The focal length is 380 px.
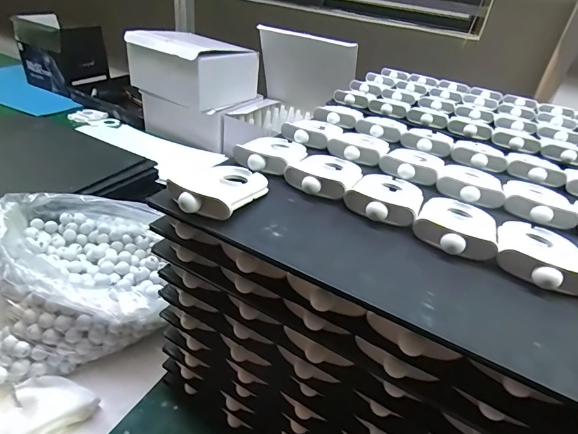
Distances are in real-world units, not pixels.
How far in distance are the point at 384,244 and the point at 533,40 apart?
1397 millimetres

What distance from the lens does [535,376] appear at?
0.193 meters

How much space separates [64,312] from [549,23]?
61.20 inches

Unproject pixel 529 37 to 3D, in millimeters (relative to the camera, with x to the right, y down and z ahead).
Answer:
(817, -611, 1274)

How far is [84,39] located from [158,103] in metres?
0.394

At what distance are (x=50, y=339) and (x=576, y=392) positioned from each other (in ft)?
1.441

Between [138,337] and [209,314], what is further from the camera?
[138,337]

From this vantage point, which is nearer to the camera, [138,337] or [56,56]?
[138,337]

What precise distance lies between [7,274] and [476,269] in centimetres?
45.9

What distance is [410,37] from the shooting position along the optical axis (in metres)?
1.471

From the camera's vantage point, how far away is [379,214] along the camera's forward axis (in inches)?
11.28

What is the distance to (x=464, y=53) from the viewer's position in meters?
1.413

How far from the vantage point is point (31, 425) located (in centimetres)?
33.5

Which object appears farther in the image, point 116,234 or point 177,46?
point 177,46

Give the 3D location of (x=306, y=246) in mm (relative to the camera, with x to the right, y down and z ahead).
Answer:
(12, 20, 259)

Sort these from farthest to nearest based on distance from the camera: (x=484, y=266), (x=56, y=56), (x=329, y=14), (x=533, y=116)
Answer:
(x=329, y=14)
(x=56, y=56)
(x=533, y=116)
(x=484, y=266)

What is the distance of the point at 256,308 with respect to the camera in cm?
29.0

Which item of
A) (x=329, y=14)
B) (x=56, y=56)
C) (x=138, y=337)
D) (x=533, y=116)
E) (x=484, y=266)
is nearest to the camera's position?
(x=484, y=266)

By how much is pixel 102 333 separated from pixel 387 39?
1.491 m

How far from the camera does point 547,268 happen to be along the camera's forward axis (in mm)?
242

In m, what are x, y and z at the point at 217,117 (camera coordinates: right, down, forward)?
(-0.161, -0.223, 0.840)

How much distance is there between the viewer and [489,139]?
50.3 centimetres

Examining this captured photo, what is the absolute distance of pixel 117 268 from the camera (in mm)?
474
